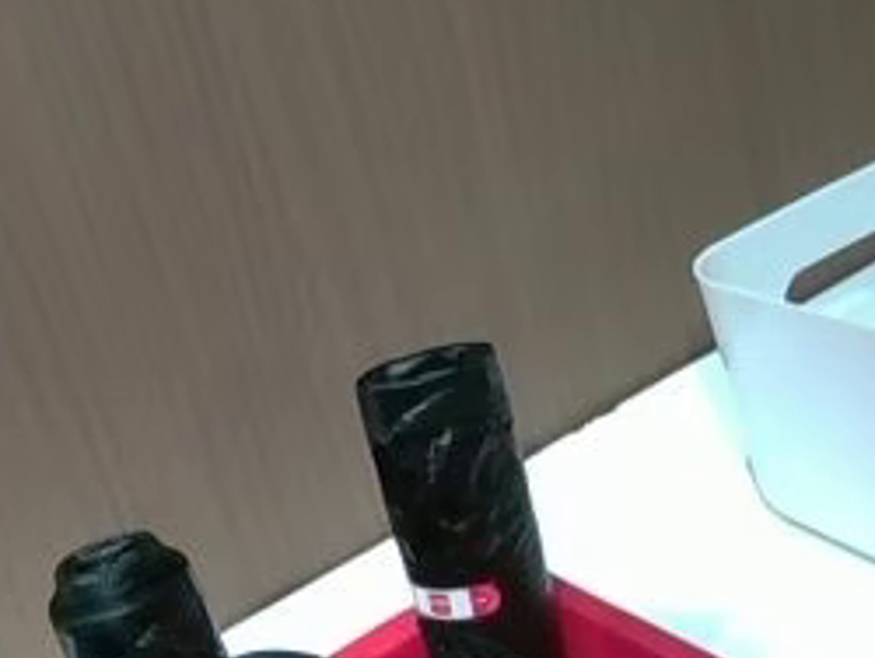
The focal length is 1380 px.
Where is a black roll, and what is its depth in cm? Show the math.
Location: (432, 404)
Endpoints: (422, 616), (550, 582)
Span in the image = √((550 - 422)² + (616 - 582)²) = 132 px
Real span ≈ 4.3 cm
Distance = focal length · real span / span in the image = 1380 · 4.3 / 132 = 45.0 cm
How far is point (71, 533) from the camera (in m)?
0.593
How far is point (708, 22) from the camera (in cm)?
69.9
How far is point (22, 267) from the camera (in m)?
0.563
